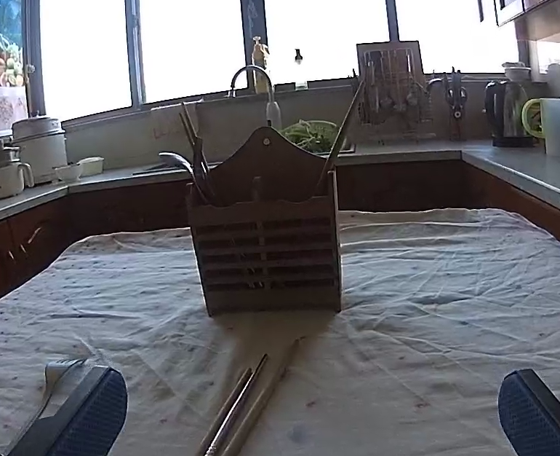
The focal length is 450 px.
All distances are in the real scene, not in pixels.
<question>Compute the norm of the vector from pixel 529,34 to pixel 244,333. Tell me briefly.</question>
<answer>Approximately 2022 millimetres.</answer>
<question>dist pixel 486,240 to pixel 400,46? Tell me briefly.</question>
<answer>Looks like 1358 millimetres.</answer>
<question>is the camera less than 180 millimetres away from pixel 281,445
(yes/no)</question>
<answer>no</answer>
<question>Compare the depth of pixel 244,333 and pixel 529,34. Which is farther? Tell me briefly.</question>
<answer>Looks like pixel 529,34.</answer>
